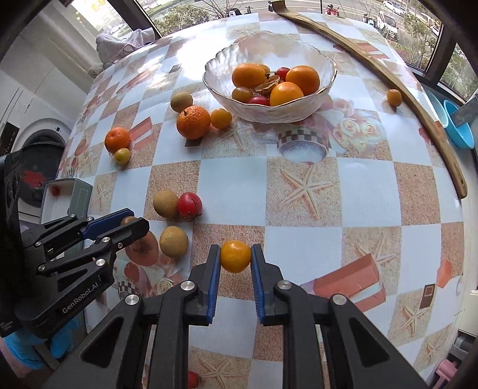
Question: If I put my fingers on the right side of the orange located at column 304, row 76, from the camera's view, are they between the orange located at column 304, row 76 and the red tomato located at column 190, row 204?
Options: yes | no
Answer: no

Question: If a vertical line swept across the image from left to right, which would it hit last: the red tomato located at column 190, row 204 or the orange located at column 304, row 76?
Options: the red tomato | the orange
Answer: the orange

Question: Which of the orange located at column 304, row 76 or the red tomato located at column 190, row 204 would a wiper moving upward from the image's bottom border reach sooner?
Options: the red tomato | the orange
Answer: the red tomato

